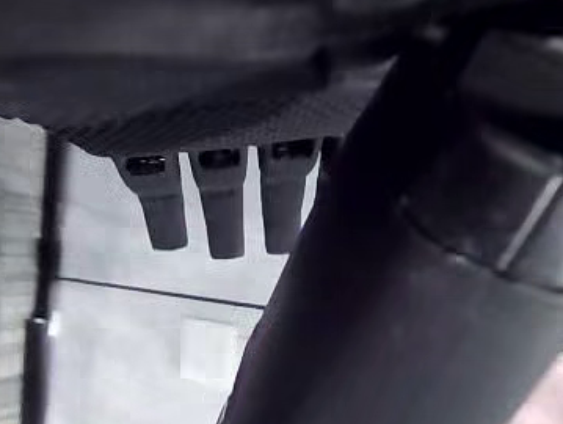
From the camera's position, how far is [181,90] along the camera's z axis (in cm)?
6.9

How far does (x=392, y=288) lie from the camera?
50 millimetres

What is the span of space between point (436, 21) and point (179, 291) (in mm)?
683

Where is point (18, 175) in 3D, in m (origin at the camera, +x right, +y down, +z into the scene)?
(-0.457, -0.063, 0.815)

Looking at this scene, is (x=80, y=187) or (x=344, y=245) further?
(x=80, y=187)

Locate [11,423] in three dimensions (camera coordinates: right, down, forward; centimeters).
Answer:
(-51.0, 39.7, 83.3)

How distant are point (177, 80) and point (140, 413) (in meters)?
0.751

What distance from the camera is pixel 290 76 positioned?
0.064m

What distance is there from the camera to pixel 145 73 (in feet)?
0.202

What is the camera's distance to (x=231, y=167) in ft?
0.471

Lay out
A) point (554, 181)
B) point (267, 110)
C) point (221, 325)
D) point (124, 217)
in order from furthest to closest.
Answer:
1. point (124, 217)
2. point (221, 325)
3. point (267, 110)
4. point (554, 181)

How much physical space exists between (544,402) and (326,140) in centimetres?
38.3

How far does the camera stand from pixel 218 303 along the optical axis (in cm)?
65.9

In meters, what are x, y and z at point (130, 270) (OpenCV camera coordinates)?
(-0.244, 0.096, 0.753)

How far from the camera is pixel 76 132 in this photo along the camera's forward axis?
85mm

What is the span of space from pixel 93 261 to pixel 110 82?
80.1cm

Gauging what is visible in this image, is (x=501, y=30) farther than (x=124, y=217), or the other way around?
(x=124, y=217)

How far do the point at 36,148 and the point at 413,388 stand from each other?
0.922 metres

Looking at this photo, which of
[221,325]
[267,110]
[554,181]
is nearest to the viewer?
[554,181]

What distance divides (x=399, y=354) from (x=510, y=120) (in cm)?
2.5

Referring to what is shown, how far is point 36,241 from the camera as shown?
855 mm

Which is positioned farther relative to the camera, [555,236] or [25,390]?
[25,390]

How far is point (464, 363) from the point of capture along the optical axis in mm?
49
